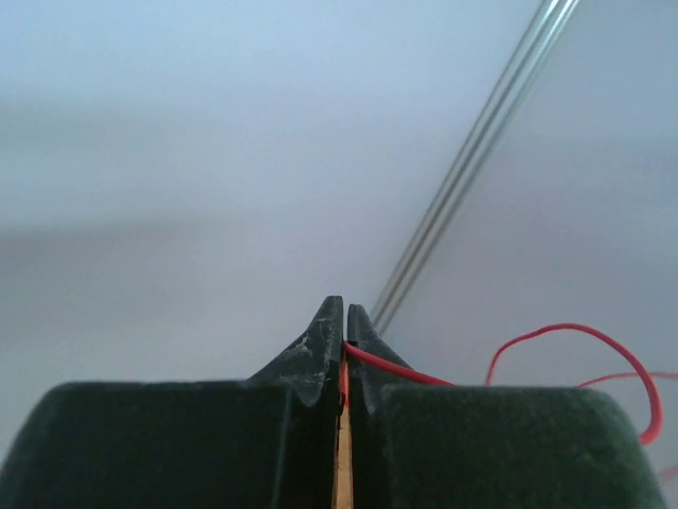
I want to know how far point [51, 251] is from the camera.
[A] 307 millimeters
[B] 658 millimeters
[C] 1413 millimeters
[A] 307 millimeters
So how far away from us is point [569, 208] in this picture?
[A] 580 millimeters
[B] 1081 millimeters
[A] 580 millimeters
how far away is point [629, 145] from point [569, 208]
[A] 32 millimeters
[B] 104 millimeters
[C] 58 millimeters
[B] 104 millimeters
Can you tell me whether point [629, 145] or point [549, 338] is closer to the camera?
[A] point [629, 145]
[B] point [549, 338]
[A] point [629, 145]
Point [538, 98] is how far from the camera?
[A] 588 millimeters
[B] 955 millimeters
[A] 588 millimeters
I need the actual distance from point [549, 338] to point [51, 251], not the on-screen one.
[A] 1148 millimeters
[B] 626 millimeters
[B] 626 millimeters
